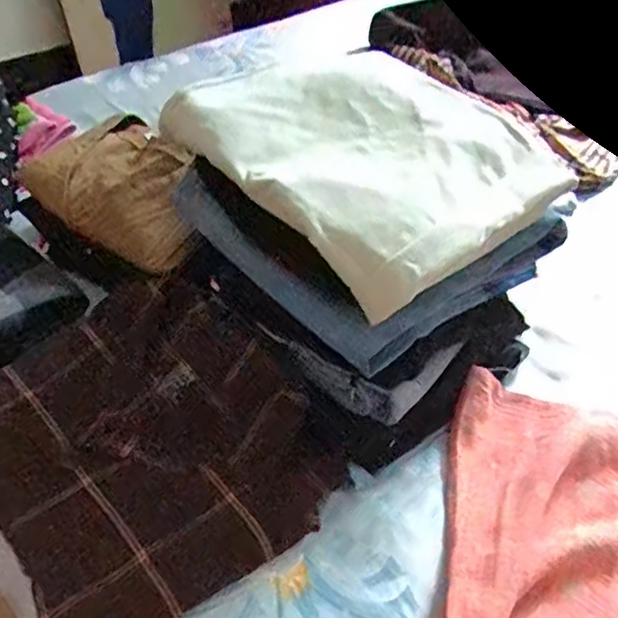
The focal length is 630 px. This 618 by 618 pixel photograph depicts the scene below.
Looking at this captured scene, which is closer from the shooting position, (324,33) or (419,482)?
(419,482)

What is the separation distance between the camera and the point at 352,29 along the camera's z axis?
1.208 meters

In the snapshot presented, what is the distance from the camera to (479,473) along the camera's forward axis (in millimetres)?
545

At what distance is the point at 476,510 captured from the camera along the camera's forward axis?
0.511 meters

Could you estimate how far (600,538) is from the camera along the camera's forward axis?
50.3 cm

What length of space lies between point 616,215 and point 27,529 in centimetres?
77.4

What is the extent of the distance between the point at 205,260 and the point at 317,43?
0.767 metres

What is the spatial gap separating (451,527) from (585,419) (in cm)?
17.9

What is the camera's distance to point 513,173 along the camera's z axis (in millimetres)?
495

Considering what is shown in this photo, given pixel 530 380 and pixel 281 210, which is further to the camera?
pixel 530 380

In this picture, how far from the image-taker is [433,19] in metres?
1.114

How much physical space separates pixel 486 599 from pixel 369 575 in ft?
0.303

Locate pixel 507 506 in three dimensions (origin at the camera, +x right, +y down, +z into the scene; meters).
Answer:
(0.159, 0.159, 0.503)

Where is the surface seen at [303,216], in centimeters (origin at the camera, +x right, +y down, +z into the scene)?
(-0.4, -6.4, 43.3)

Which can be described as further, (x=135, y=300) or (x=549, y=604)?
(x=135, y=300)

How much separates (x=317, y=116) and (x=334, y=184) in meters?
0.097

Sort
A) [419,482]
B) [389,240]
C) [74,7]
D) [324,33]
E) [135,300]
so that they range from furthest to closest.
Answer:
[74,7]
[324,33]
[135,300]
[419,482]
[389,240]

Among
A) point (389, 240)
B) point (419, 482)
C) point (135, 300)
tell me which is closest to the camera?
point (389, 240)

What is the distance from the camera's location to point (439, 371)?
564mm

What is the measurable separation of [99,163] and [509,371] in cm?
48.4

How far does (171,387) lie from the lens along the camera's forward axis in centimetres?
56.8

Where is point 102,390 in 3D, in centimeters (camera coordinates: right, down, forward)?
(-19.0, 7.5, 57.5)

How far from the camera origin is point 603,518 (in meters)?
0.518
